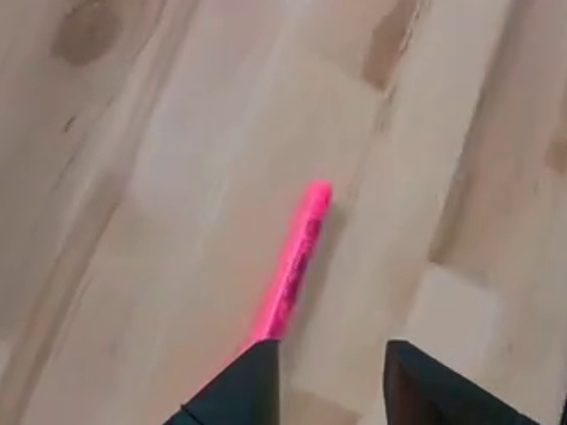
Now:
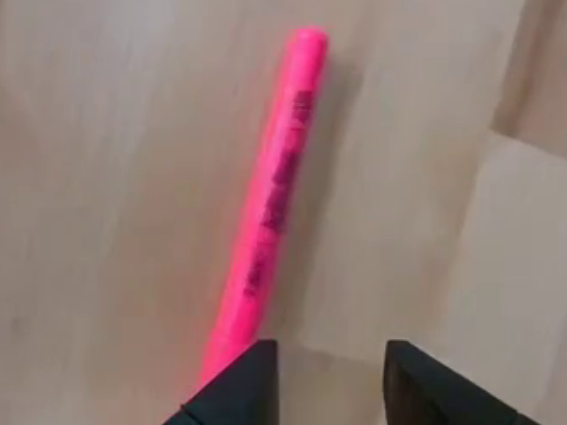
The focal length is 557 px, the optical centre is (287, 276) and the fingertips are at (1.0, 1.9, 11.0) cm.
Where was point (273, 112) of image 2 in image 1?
[294, 229]
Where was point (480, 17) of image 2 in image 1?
[424, 187]
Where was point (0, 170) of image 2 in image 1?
[122, 244]
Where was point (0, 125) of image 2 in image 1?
[127, 217]
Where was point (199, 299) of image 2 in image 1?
[232, 344]
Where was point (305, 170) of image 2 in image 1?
[310, 270]
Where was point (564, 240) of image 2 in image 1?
[473, 340]
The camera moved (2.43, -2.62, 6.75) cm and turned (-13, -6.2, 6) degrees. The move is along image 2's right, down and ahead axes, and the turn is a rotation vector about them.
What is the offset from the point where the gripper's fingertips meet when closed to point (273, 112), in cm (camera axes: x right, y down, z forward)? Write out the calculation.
Match in image 1: (294, 229)
Lens distortion: small
Corrected for the turn = (294, 229) rotated by (13, 6.2, -6) degrees = (344, 92)
Shift in x = 344 − 273 = 71 px
Pixels from centre = 344 − 287 = 57 px
Depth = (focal length × move right − pixels from centre × move ahead) / shift = (557 × 2.43 − 57 × 6.75) / 71 = (1353.51 − 384.75) / 71 = 968.76 / 71 = 13.6 cm
Right of the camera = (x − centre x) × depth / focal length = (273 − 287) × 13.6 / 557 = -0.3 cm
Down from the camera = (y − centre y) × depth / focal length = (112 − 276) × 13.6 / 557 = -4.0 cm
From the fingertips = (right, down, depth) − fingertips = (-0.3, -4.0, 13.6) − (1.0, 1.9, 11.0) = (-1.3, -5.9, 2.6) cm
Between the fingers? no
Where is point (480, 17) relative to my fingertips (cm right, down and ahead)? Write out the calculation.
Match in image 1: (424, 187)
Lens distortion: small, but the point shifts too little to triangulate reliably
Estimated depth ≈ 15.2 cm
Right of the camera = (x − centre x) × depth / focal length = (480 − 287) × 15.2 / 557 = 5.3 cm
Down from the camera = (y − centre y) × depth / focal length = (17 − 276) × 15.2 / 557 = -7.1 cm
From the fingertips = (right, down, depth) − fingertips = (5.3, -7.1, 15.2) − (1.0, 1.9, 11.0) = (4.3, -9.0, 4.2) cm
Between the fingers? no
